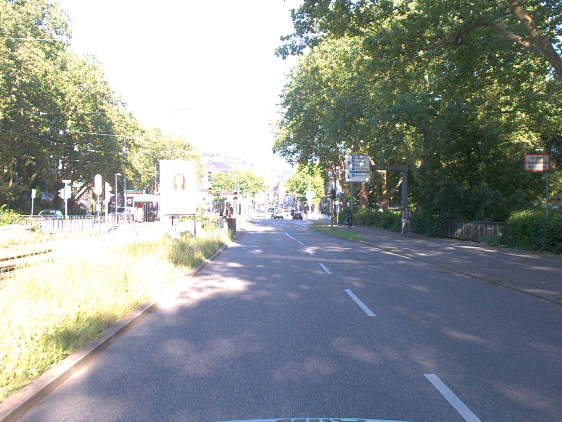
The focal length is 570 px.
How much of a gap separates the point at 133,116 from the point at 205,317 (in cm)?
7225

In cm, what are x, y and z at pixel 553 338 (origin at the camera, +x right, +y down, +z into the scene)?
(344, 154, 712)

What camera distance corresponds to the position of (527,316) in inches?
342

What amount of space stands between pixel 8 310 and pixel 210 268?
8273mm

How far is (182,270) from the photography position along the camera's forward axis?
12774 mm

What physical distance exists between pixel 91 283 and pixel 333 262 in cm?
1066

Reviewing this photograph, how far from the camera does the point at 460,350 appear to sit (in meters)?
6.43

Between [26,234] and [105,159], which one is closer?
[26,234]

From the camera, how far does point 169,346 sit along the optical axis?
263 inches

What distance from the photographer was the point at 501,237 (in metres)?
23.3

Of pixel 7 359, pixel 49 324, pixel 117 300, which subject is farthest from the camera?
pixel 117 300

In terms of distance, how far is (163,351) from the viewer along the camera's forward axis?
6368 millimetres

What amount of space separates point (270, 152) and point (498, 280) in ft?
175

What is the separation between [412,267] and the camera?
1675cm

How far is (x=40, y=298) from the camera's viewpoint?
8.28m

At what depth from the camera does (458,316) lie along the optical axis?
874cm

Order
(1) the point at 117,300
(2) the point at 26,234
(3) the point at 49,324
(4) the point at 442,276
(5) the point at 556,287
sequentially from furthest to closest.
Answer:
(2) the point at 26,234 > (4) the point at 442,276 > (5) the point at 556,287 > (1) the point at 117,300 > (3) the point at 49,324

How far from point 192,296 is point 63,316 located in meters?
3.70

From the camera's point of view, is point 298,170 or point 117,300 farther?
point 298,170

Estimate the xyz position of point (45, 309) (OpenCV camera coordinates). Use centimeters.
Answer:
(-320, 127, 776)

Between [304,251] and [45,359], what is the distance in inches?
650

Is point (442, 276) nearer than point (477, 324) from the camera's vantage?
No

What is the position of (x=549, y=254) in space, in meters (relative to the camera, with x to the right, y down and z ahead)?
(9.37, 1.43, 19.61)
